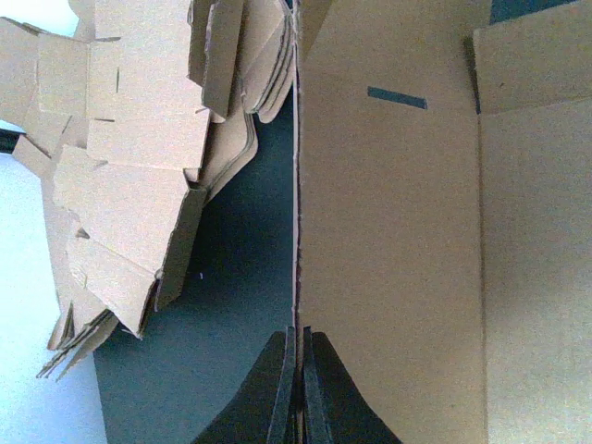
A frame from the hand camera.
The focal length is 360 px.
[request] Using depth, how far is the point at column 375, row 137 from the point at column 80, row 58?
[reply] Around 44.1 cm
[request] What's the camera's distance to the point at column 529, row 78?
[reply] Around 14.6 cm
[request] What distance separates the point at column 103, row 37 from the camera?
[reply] Around 41.8 cm
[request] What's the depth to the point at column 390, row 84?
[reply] Around 14.8 cm
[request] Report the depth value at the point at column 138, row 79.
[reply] Around 37.8 cm
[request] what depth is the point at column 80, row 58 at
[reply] Around 43.2 cm
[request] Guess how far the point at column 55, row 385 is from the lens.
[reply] Around 49.9 cm
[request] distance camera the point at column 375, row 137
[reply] Around 14.4 cm
